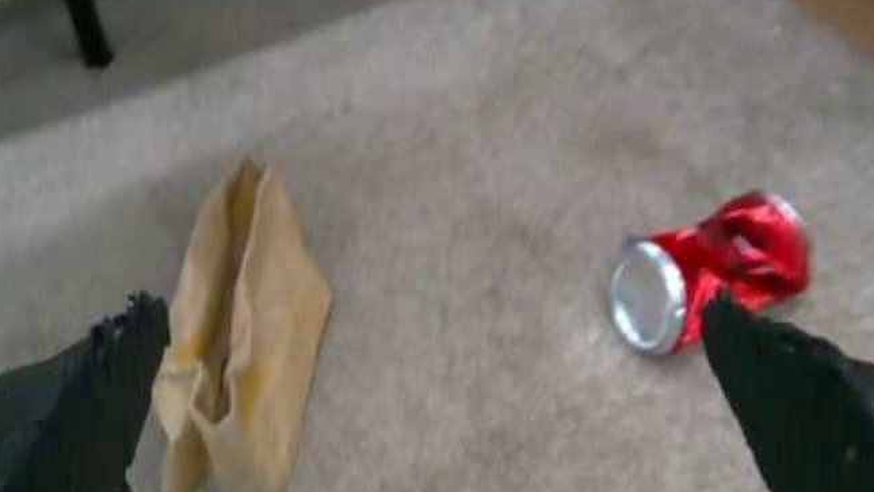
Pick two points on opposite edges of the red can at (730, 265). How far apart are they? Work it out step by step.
Actual span ≈ 12.4 cm
Opposite edges: (610, 313), (808, 234)
Span in pixels = √((808 - 610)² + (313 - 234)²) = 213 px
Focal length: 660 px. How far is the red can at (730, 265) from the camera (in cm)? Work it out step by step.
Depth = focal length · actual span / span in pixels = 660 · 12.4 / 213 = 38.4 cm
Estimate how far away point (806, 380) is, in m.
0.095
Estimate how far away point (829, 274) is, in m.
0.435
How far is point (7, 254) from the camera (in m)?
0.491
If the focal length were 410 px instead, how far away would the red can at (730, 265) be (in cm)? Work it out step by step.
Depth = focal length · actual span / span in pixels = 410 · 12.4 / 213 = 23.9 cm
